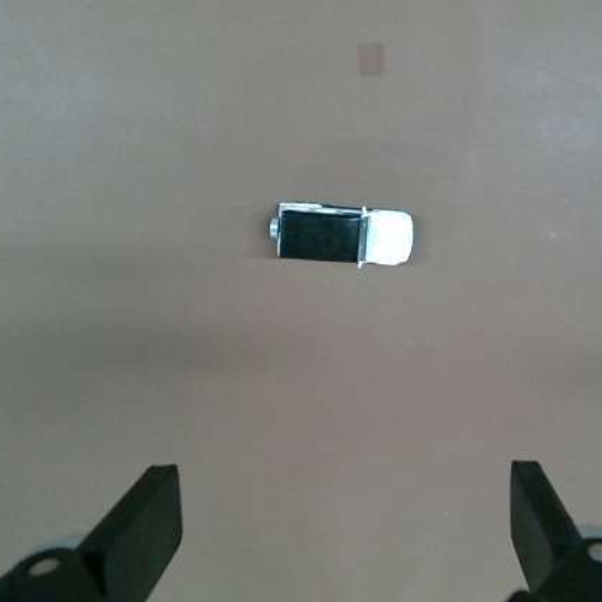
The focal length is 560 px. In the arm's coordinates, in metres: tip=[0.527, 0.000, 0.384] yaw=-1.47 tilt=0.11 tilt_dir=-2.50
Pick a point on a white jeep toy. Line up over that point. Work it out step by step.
White jeep toy: pixel (347, 234)
Where the gripper would land: (351, 262)
Offset right in the picture ~ -0.003 m
Offset up in the picture ~ 0.025 m
Picture right, in the arm's axes = (cos(yaw), sin(yaw)) = (cos(-1.47), sin(-1.47)) = (0.101, -0.995)
Picture up, in the arm's axes = (-sin(yaw), cos(yaw)) = (0.995, 0.101)
Move = offset right * picture right + offset up * picture up = -0.003 * (0.101, -0.995) + 0.025 * (0.995, 0.101) = (0.025, 0.006) m
Goal = tip + move = (0.527, 0.000) + (0.025, 0.006) = (0.552, 0.006) m
Distance to move = sqrt(0.025**2 + 0.006**2) = 0.026 m
Lined up before moving (within 0.02 m)? 0.026 >= 0.02, so no
